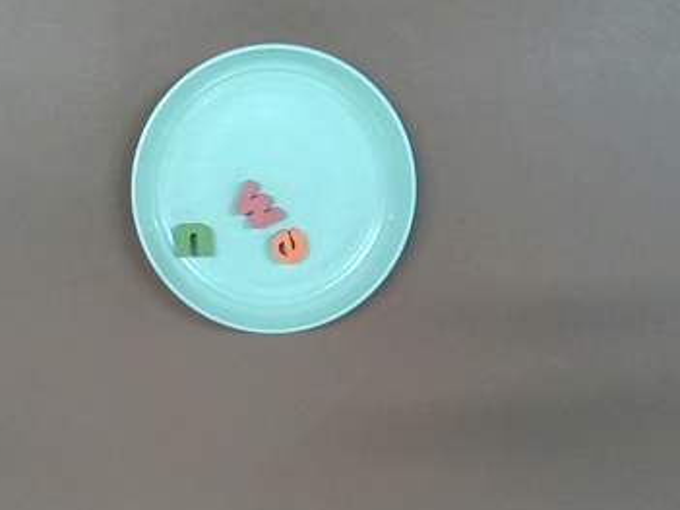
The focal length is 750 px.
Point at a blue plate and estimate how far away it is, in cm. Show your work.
Pixel: (276, 115)
Opposite edges: (274, 45), (274, 332)
Size in pixels = 332 - 45 = 287 px
Actual size ≈ 19.8 cm
Distance from the camera = focal length · actual size / size in pixels = 750 · 19.8 / 287 = 51.7 cm
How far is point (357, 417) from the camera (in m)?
0.594
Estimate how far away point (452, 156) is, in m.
0.539
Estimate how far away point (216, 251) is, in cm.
55.0
